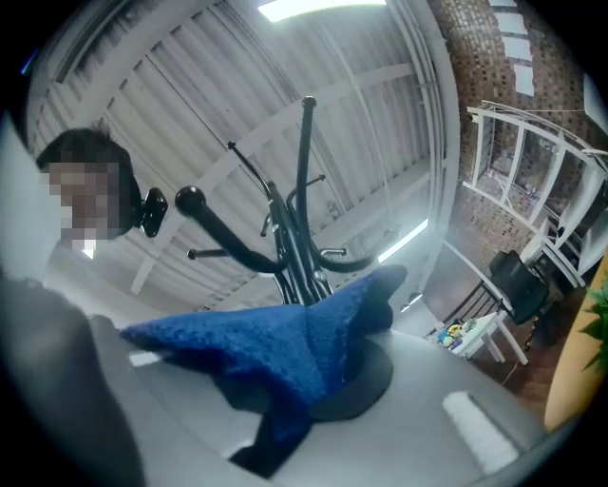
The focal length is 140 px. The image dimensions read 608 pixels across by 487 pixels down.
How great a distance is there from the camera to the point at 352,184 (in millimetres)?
1976

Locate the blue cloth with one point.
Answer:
[286, 348]

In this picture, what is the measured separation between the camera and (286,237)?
0.617 feet

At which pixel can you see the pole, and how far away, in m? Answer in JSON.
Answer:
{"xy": [304, 201], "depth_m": 0.185}

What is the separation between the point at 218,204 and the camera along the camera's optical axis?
5.068 feet

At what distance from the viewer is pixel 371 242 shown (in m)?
2.923

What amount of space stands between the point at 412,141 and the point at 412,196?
1053 millimetres

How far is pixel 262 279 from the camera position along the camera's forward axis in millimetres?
2369

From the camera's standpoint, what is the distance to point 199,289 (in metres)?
2.242

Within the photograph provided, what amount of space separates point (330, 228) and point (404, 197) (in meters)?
1.293

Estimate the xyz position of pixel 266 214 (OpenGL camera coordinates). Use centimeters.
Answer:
(-53.5, 33.6, -184.6)

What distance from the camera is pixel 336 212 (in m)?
2.198

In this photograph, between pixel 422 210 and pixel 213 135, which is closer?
pixel 213 135

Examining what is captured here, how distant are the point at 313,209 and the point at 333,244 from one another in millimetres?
597

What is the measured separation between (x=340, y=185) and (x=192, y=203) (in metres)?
2.065

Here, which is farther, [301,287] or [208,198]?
[208,198]

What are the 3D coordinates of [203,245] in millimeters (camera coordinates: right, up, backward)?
(-1468, -84, -1793)

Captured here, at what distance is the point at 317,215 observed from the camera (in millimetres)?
2122

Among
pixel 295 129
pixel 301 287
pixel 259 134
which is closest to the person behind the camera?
pixel 301 287
